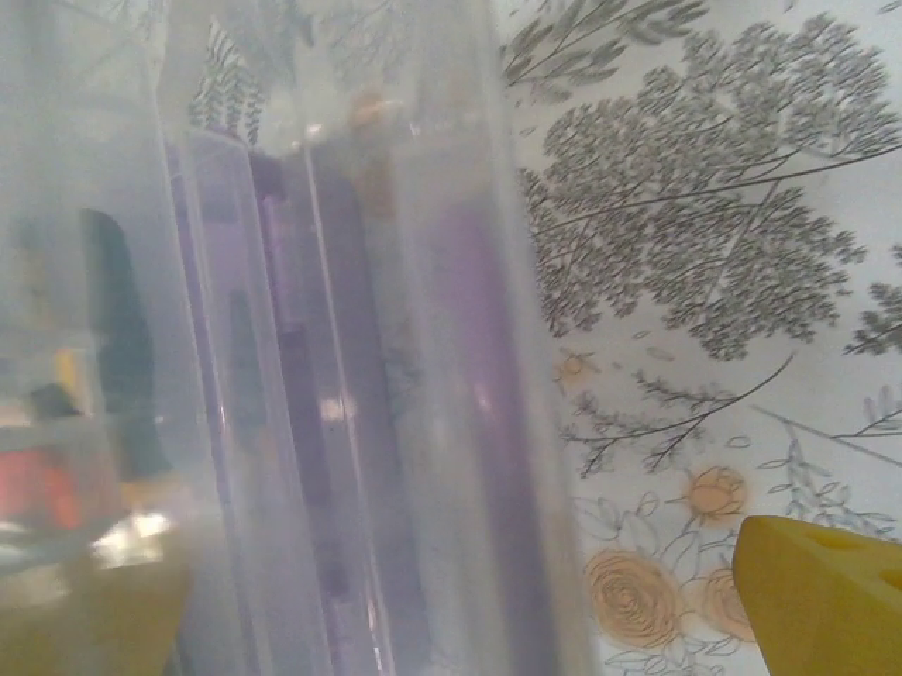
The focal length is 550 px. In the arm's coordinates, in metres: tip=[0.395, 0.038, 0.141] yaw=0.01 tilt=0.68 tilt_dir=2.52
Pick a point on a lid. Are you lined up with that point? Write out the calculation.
Lid: at (353, 352)
Going straight down, the gripper lands at: (648, 414)
Offset right in the image ≈ -0.124 m
Offset up in the image ≈ 0.020 m
Image right, in the arm's axes = (cos(yaw), sin(yaw)) = (cos(0.01), sin(0.01)) = (1.000, 0.010)
Image up, in the arm's axes = (-sin(yaw), cos(yaw)) = (-0.010, 1.000)
Move = offset right × image right + offset up × image up = -0.124 × (1.000, 0.010) + 0.020 × (-0.010, 1.000) = (-0.124, 0.019) m
Goal = tip + move = (0.395, 0.038) + (-0.124, 0.019) = (0.271, 0.057) m
Distance to move = √((-0.124)² + 0.019²) = 0.125 m
Lined up (within 0.02 m)? 0.125 ≥ 0.02, so no
